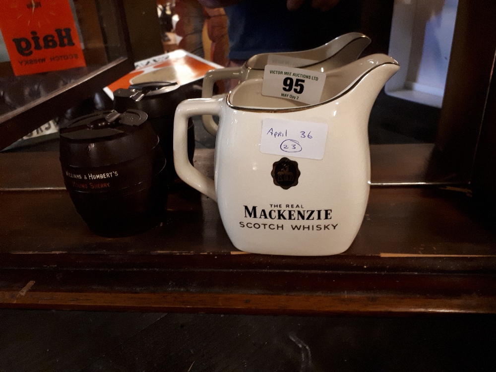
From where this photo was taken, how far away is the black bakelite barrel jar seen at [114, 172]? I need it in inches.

The distance from the camera to the black bakelite barrel jar seen at [114, 172] is 18.3 in.

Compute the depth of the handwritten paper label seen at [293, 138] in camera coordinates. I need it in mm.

The camera is separated from the handwritten paper label seen at [293, 138] by 422 mm.

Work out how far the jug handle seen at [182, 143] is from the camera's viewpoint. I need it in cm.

The range from the camera to the jug handle seen at [182, 143] is 48.0 cm.

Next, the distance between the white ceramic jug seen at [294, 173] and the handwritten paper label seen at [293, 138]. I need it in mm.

Straight-line distance, the white ceramic jug seen at [294, 173] to the handwritten paper label seen at [293, 138]: 28 mm.

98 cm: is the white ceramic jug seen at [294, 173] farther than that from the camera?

No

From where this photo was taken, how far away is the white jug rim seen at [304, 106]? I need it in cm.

Relative to the camera, the white jug rim seen at [304, 106] sits at a depth of 42.2 cm.

